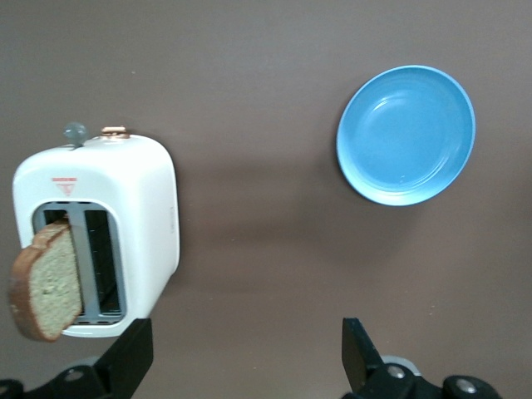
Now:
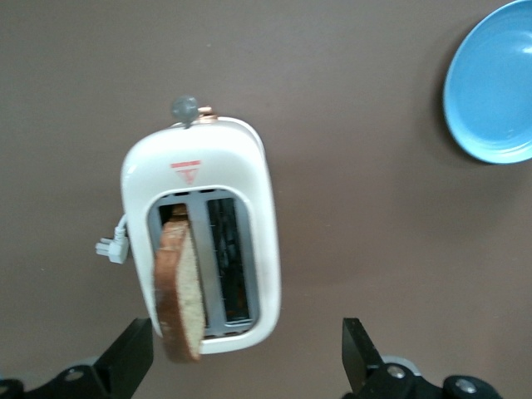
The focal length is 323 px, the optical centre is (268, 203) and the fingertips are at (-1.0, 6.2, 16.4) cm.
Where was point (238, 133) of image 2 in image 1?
[115, 158]
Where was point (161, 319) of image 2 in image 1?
[11, 303]
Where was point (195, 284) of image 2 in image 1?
[68, 277]
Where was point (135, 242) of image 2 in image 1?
[22, 237]
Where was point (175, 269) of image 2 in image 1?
[32, 264]
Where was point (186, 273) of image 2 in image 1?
[51, 268]
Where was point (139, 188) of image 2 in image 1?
[25, 194]
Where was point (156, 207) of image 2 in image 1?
[41, 210]
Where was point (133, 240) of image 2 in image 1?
[21, 235]
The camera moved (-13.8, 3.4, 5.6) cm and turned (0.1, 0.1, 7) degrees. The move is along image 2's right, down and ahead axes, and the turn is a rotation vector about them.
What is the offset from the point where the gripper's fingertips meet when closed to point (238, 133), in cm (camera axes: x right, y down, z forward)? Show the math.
Same point in image 1: (115, 158)
Lens distortion: small
With the camera's turn undone = (115, 158) rotated by (-0.1, -0.1, -7) degrees = (110, 178)
Disparity in x = 110 − 238 = -128 px
Pixels from centre = 110 − 268 = -158 px
Depth = (focal length × move right − pixels from centre × move ahead) ÷ disparity = (323 × (-13.8) − (-158) × 5.6) ÷ (-128) = (-4457.4 − (-884.8)) ÷ (-128) = -3572.6 ÷ (-128) = 27.9 cm
Right of the camera = (x − centre x) × depth ÷ focal length = (238 − 268) × 27.9 ÷ 323 = -2.6 cm
Down from the camera = (y − centre y) × depth ÷ focal length = (133 − 203) × 27.9 ÷ 323 = -6.0 cm
From the fingertips = (right, down, depth) − fingertips = (-2.6, -6.0, 27.9) − (-1.0, 6.2, 16.4) = (-1.6, -12.2, 11.5) cm
Would the fingertips close on that exact spot? no
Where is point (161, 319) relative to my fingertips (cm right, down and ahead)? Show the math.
Same point in image 1: (11, 303)
Lens distortion: small
With the camera's turn undone = (11, 303) rotated by (-0.1, -0.1, -7) degrees = (24, 334)
Disparity in x = 24 − 161 = -137 px
Pixels from centre = 24 − 268 = -244 px
Depth = (focal length × move right − pixels from centre × move ahead) ÷ disparity = (323 × (-13.8) − (-244) × 5.6) ÷ (-137) = (-4457.4 − (-1366.4)) ÷ (-137) = -3091 ÷ (-137) = 22.6 cm
Right of the camera = (x − centre x) × depth ÷ focal length = (161 − 268) × 22.6 ÷ 323 = -7.5 cm
Down from the camera = (y − centre y) × depth ÷ focal length = (319 − 203) × 22.6 ÷ 323 = 8.1 cm
From the fingertips = (right, down, depth) − fingertips = (-7.5, 8.1, 22.6) − (-1.0, 6.2, 16.4) = (-6.5, 1.9, 6.2) cm
Would the fingertips close on that exact spot? no
